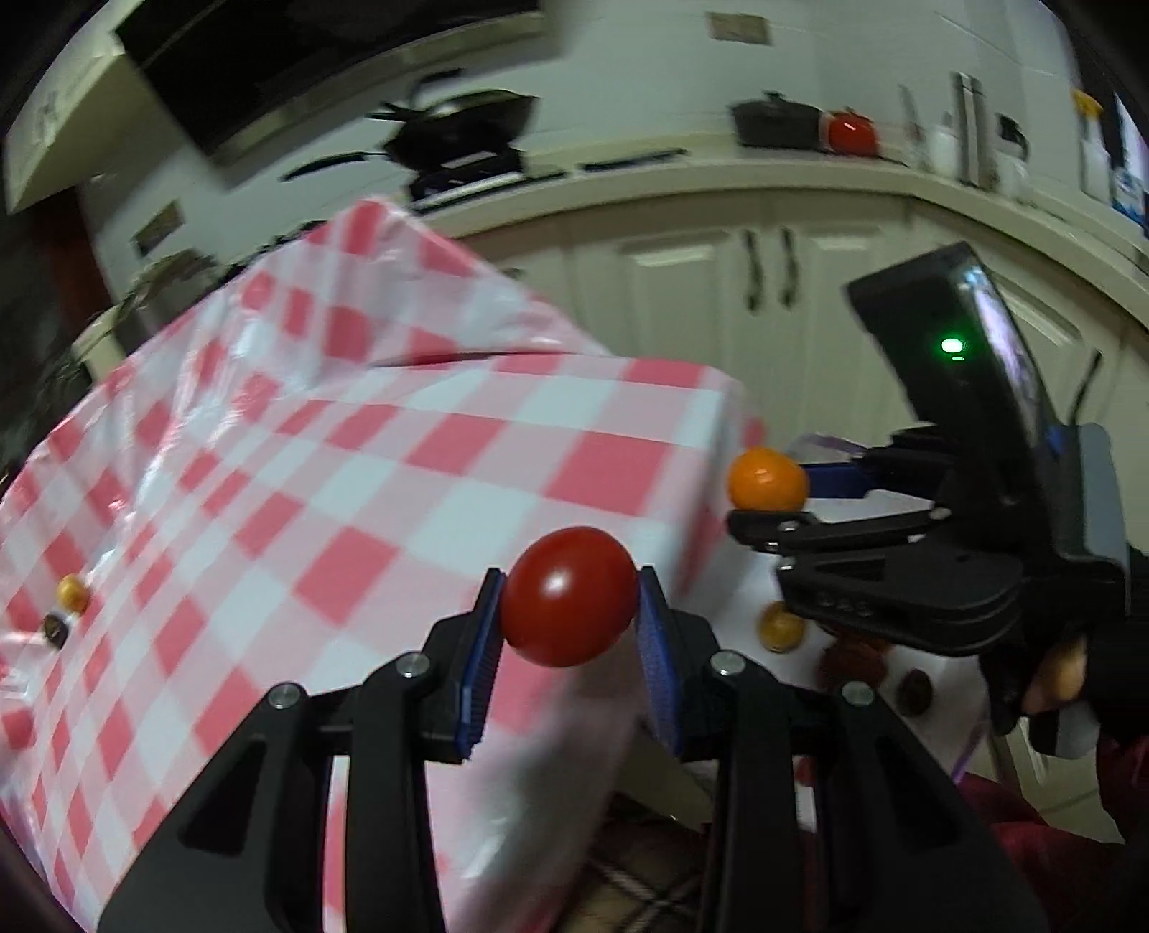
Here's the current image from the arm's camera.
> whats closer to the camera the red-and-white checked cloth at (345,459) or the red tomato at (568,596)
The red tomato
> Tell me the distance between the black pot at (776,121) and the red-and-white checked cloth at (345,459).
1043 mm
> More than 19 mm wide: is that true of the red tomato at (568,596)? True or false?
True
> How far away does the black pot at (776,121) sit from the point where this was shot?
660 mm
